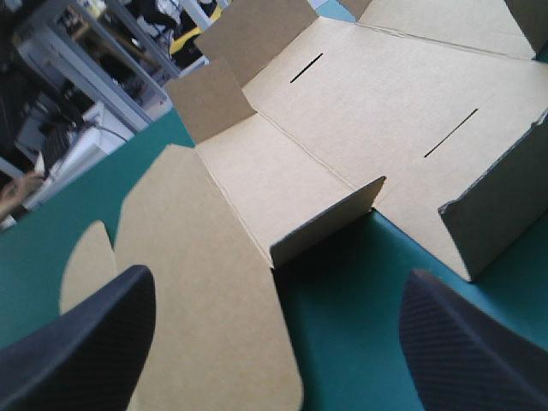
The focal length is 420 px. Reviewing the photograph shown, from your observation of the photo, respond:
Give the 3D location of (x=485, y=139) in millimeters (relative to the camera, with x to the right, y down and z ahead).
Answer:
(151, -33, 302)

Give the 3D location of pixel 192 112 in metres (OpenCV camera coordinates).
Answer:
(-0.098, -0.089, 0.514)

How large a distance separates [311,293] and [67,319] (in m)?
0.249

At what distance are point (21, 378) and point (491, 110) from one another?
0.328 metres

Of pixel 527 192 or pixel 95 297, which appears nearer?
pixel 95 297

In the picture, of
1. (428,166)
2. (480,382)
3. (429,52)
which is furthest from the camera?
(429,52)

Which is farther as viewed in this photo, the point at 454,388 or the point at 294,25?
the point at 294,25

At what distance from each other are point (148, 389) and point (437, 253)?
25.6 cm

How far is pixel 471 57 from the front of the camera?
355 mm

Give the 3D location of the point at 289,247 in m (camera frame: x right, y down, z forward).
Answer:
(0.012, 0.043, 0.292)

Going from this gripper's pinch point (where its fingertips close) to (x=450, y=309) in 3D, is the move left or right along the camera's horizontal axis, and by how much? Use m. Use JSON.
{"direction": "right", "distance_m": 0.038}

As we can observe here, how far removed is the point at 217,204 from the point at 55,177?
3.303ft

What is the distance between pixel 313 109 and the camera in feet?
1.472

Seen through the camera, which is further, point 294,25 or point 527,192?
point 294,25

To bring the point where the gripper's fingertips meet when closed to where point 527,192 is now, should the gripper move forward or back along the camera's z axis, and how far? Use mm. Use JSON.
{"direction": "forward", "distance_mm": 104}

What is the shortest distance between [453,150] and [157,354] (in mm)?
298

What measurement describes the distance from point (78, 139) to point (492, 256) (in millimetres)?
1381

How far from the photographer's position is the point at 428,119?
0.345m

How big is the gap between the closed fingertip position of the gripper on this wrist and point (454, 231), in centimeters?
12.5

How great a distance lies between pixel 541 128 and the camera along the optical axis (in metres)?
0.201

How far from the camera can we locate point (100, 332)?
88 mm

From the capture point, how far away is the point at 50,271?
1.957 ft

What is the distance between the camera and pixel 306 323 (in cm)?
30.7

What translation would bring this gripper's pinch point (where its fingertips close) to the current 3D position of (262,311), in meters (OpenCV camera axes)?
(-0.009, 0.067, 0.212)

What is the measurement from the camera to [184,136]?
1.964 ft

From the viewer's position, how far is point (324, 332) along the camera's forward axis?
29.3 cm

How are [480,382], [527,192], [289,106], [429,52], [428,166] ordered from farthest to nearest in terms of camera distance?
[289,106]
[429,52]
[428,166]
[527,192]
[480,382]
